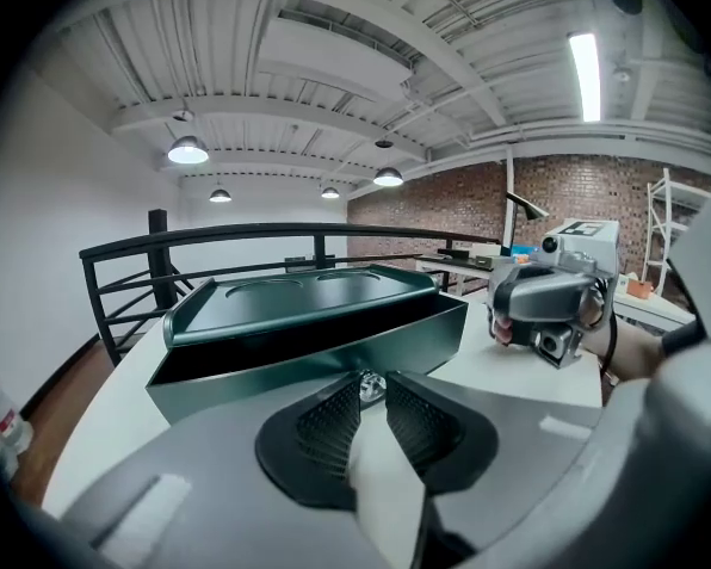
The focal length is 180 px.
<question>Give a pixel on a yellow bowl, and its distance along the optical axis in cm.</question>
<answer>no yellow bowl in view</answer>
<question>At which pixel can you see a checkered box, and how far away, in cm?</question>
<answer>no checkered box in this image</answer>
